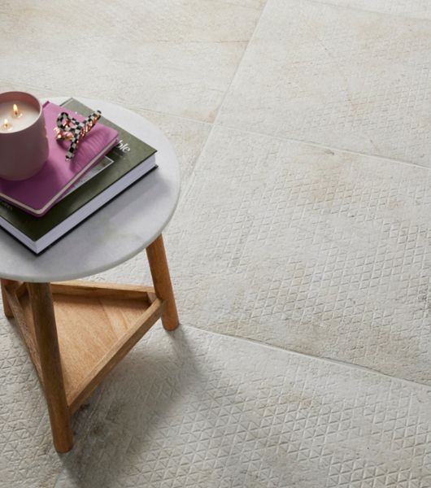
What depth would a depth sensor at the camera report for the wooden table leg at (51, 364)? Give it in centimetres. A rough figure will do. Answer in a sentence.

In this image, the depth of the wooden table leg at (51, 364) is roughly 177 cm.

What depth would a depth sensor at the camera report for point (243, 335)? Give it in centimetres. A rough figure will do. Answer in a sentence.

In this image, the depth of point (243, 335) is roughly 207 cm.

What depth would a depth sensor at the camera report for the black and white hair accessory at (74, 129)? Give it in centimetres. A rough figure will do. Answer in a sentence.

In this image, the depth of the black and white hair accessory at (74, 129) is roughly 168 cm.

